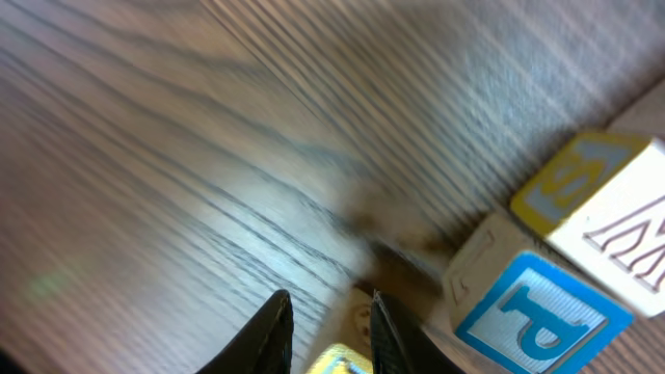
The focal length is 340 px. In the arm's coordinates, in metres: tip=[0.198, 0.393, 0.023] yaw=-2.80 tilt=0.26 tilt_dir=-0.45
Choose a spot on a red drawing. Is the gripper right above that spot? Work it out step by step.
Red drawing: at (631, 239)
Spot straight below the gripper: (344, 262)
Offset right in the image ~ 0.068 m
Offset up in the image ~ 0.027 m
Image right, in the arm's axes = (cos(yaw), sin(yaw)) = (cos(-2.80), sin(-2.80)) = (-0.942, -0.335)
Image up, in the arm's axes = (-sin(yaw), cos(yaw)) = (0.335, -0.942)
Move = offset right * image right + offset up * image up = 0.068 * (-0.942, -0.335) + 0.027 * (0.335, -0.942) = (-0.055, -0.048) m
Target = tip + move = (0.198, 0.393) + (-0.055, -0.048) = (0.143, 0.345) m
Length of the move = sqrt((-0.055)**2 + (-0.048)**2) = 0.073 m
Lined up (within 0.02 m)? 0.073 >= 0.02, so no
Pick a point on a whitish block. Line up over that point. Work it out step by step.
Whitish block: at (532, 316)
Spot straight below the gripper: (344, 262)
Offset right in the image ~ 0.052 m
Offset up in the image ~ 0.005 m, ignoring height (the point only appears below the landing spot because of the viewpoint)
Image right, in the arm's axes = (cos(yaw), sin(yaw)) = (cos(-2.80), sin(-2.80)) = (-0.942, -0.335)
Image up, in the arm's axes = (-sin(yaw), cos(yaw)) = (0.335, -0.942)
Move = offset right * image right + offset up * image up = 0.052 * (-0.942, -0.335) + 0.005 * (0.335, -0.942) = (-0.047, -0.022) m
Target = tip + move = (0.198, 0.393) + (-0.047, -0.022) = (0.151, 0.371) m
Length of the move = sqrt((-0.047)**2 + (-0.022)**2) = 0.052 m
Lined up before the move (within 0.02 m)? 0.052 >= 0.02, so no
